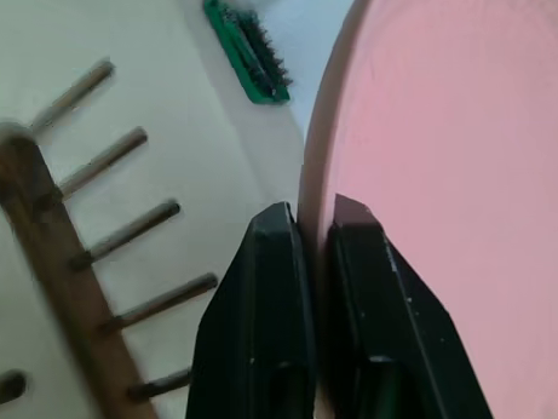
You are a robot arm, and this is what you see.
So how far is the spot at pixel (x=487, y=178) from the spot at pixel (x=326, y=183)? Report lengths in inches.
3.8in
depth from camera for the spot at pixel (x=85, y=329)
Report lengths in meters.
0.258m
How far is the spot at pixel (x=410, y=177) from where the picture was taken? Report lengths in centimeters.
13.2cm
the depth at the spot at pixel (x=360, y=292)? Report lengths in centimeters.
6.9cm
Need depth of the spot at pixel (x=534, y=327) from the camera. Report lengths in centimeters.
17.0cm
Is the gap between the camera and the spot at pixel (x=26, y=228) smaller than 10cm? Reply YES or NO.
NO
